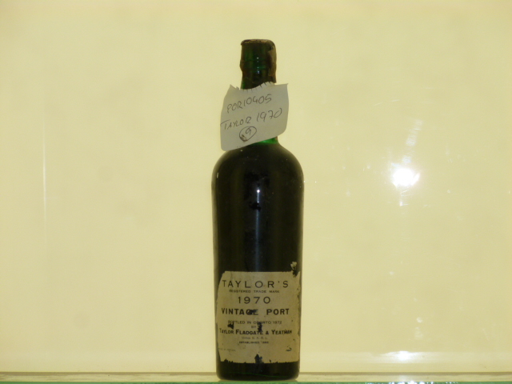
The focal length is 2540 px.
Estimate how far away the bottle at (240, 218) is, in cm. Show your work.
Edge pixels: (260, 39), (260, 380)
Real size ≈ 29.7 cm
Size in pixels = 380 - 39 = 341 px
Distance = focal length · real size / size in pixels = 2540 · 29.7 / 341 = 221.2 cm
